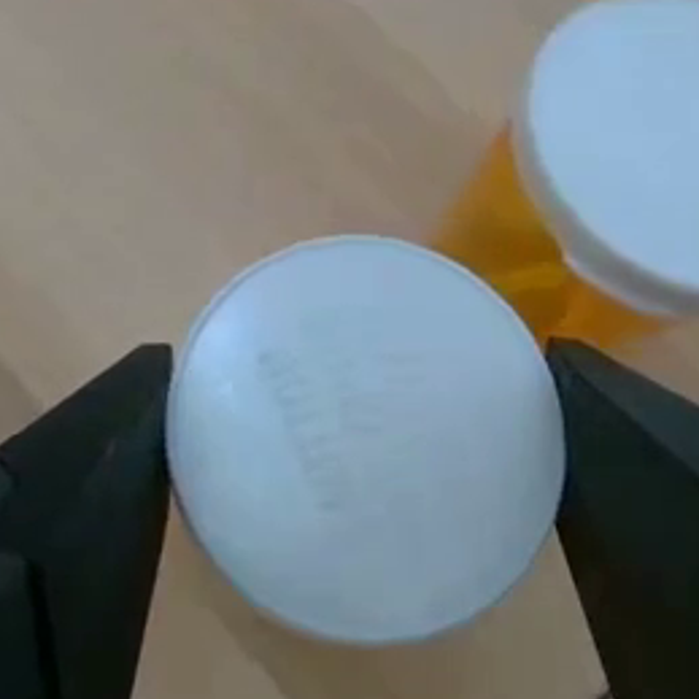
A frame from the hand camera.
gripper opening for the white cap seen at x=365, y=433: 4.3 cm.
straight-line distance the bottle seen at x=659, y=203 to the white cap seen at x=365, y=433: 4.8 cm.
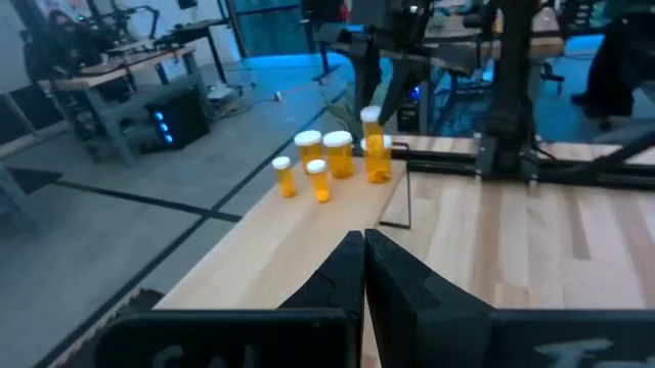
gripper opening for the pale yellowish bottle seen at x=338, y=139: 3.9 cm.
